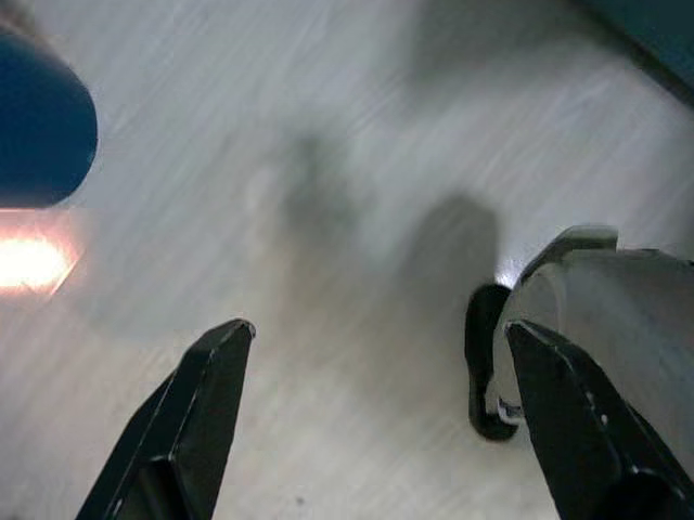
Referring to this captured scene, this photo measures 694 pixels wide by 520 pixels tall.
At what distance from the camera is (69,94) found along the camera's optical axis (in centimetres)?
55.1

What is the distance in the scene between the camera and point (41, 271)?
2.035ft

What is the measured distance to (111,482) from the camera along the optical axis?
64mm

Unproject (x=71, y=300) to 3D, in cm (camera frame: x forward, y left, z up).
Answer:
(62.0, 38.9, -5.7)

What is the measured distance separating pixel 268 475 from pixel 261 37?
576mm

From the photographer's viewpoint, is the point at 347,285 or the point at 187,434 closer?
the point at 187,434

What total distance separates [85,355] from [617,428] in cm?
68.7

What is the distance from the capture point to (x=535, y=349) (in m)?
0.101

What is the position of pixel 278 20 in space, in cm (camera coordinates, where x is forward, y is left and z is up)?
(57.7, 9.3, 31.3)

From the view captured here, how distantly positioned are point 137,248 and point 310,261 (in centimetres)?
24.2

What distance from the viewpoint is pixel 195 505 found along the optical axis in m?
0.077

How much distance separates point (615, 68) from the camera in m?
0.511

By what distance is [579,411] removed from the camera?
0.079 metres

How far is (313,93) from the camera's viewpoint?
1.847 feet

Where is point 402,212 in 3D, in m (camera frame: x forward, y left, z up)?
(0.549, -0.065, 0.058)

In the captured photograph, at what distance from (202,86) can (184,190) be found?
13.9cm

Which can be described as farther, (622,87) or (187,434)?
(622,87)

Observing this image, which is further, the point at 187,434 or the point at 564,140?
the point at 564,140

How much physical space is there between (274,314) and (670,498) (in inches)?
20.94

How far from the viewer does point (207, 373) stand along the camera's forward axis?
0.083 metres

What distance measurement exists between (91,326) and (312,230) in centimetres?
33.8
